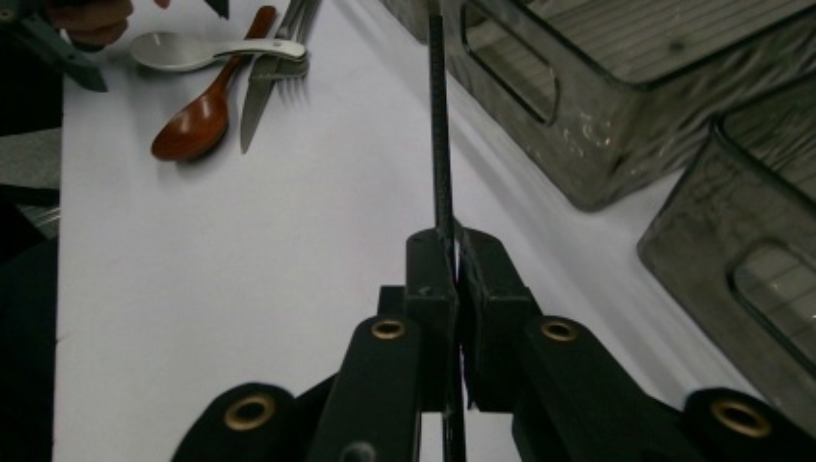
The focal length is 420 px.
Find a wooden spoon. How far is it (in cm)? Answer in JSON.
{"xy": [191, 133], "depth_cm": 26.3}
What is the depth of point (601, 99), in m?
0.155
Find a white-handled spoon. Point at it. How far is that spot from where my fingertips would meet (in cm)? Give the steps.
Where the fingertips would meet: at (440, 263), depth ≈ 11.2 cm
White-handled spoon: at (168, 52), depth ≈ 32.0 cm
Forward = object depth − fingertip depth = 32.0 − 11.2 = 20.8 cm
Right of the fingertips ≈ -19.3 cm
Down from the fingertips ≈ -14.7 cm
Distance = √(forward² + right² + down²) = √(20.8² + (-19.3)² + (-14.7)²) = 32.0 cm
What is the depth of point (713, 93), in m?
0.164
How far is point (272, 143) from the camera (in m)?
0.268
